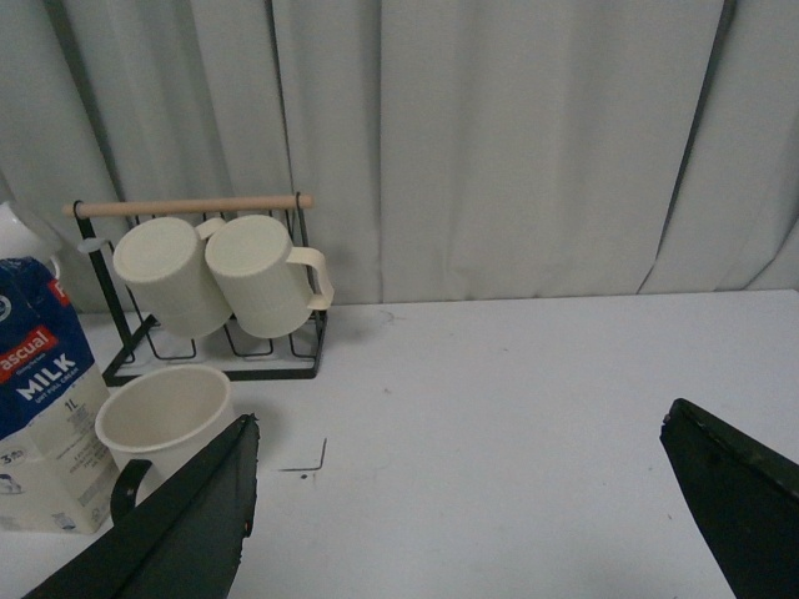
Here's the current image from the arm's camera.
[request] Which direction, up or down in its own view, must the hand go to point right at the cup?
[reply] down
